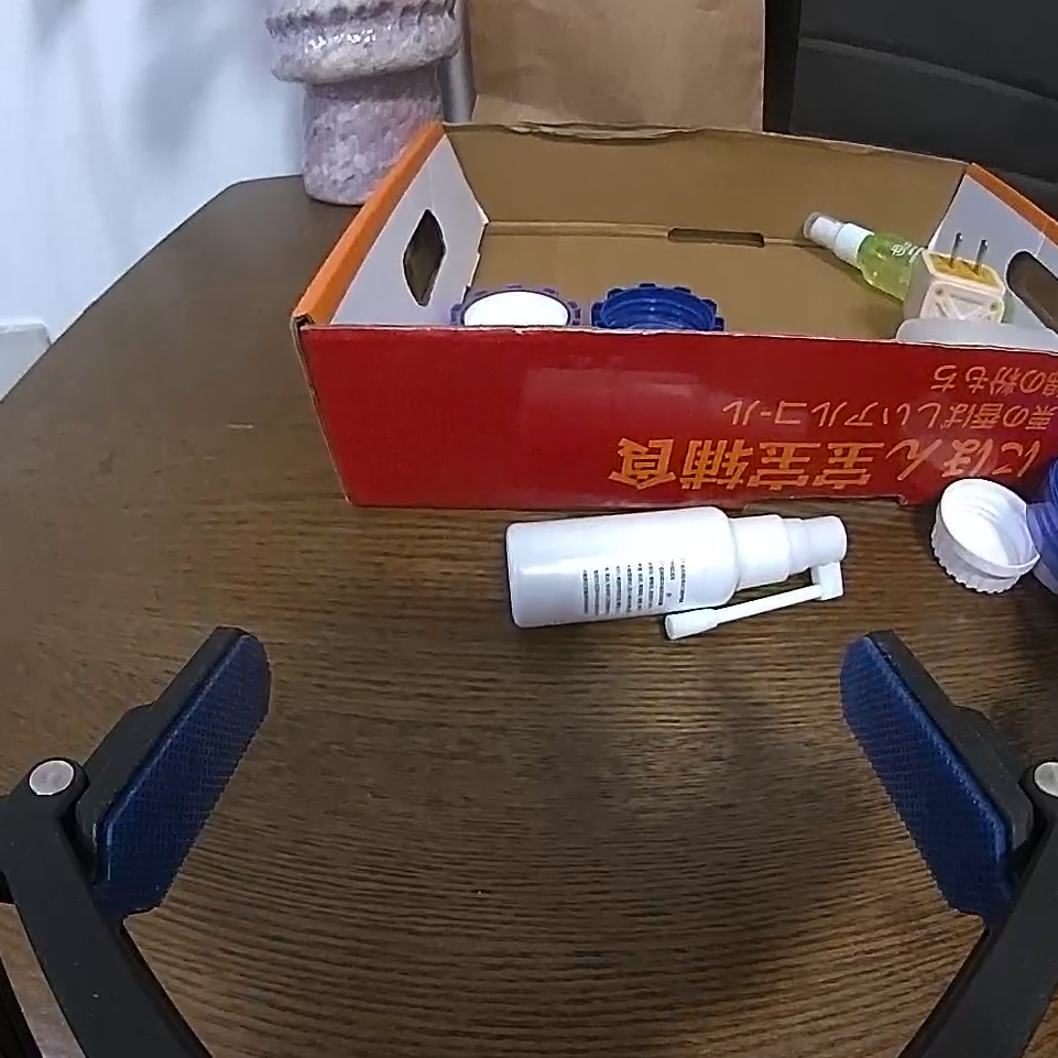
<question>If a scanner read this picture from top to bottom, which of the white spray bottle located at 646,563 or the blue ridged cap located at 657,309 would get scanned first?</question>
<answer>the blue ridged cap</answer>
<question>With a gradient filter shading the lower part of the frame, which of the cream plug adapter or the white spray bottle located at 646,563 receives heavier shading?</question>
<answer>the white spray bottle</answer>
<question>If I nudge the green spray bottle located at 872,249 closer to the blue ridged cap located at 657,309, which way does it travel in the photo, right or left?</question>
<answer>left</answer>
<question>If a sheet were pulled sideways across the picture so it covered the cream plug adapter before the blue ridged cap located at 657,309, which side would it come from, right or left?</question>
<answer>right</answer>
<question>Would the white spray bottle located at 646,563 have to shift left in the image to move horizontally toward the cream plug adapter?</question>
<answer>no</answer>
